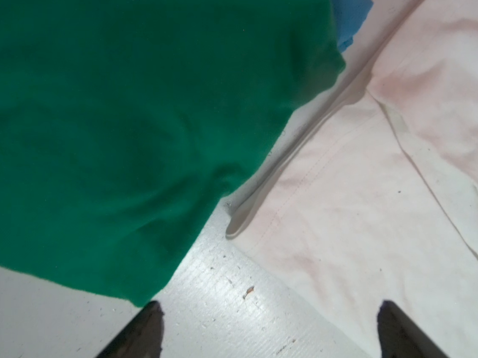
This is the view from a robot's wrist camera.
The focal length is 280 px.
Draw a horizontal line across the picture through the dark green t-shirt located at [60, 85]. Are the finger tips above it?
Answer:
nope
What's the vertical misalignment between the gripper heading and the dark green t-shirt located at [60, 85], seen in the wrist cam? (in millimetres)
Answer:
up by 63
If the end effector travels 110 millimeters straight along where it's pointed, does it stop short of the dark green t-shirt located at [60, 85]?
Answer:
nope
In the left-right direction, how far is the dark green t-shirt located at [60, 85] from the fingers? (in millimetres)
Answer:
left by 79
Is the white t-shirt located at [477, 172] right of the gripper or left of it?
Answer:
right
